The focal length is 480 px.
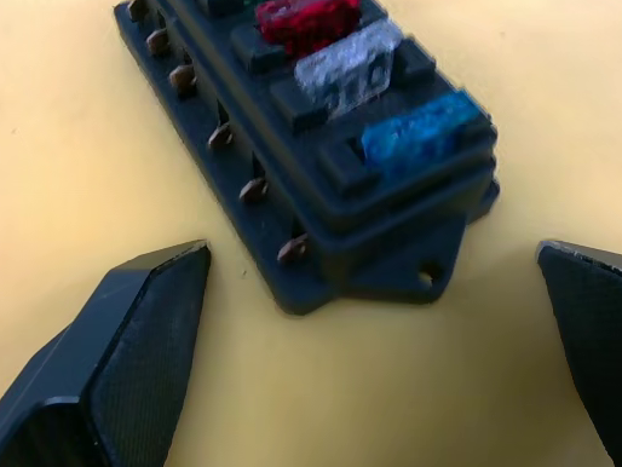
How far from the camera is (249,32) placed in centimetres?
9.3

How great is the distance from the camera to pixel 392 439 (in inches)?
3.33

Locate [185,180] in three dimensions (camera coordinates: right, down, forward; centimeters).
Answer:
(-2.9, -1.2, 11.3)

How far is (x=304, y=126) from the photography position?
0.09 m

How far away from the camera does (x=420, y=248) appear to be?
0.09 meters

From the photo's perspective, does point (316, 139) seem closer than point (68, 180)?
Yes

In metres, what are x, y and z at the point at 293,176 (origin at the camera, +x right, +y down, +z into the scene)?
(-0.003, -0.011, 0.086)

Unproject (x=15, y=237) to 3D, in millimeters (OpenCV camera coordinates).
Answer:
(-62, 1, 101)

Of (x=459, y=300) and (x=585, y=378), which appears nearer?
(x=585, y=378)

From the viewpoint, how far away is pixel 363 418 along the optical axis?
0.09 m

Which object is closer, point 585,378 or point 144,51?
point 585,378

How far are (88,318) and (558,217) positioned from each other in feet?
0.32

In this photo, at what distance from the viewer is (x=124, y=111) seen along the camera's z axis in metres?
0.12

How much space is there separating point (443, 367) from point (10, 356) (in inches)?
3.15

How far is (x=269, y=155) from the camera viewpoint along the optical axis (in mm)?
89

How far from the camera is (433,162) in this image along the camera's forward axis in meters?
0.08

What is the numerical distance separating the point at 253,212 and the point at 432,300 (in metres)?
0.04

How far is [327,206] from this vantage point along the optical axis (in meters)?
0.08

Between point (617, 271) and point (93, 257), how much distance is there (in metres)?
0.10

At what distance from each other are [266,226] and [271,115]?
21 mm

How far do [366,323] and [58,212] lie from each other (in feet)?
0.23
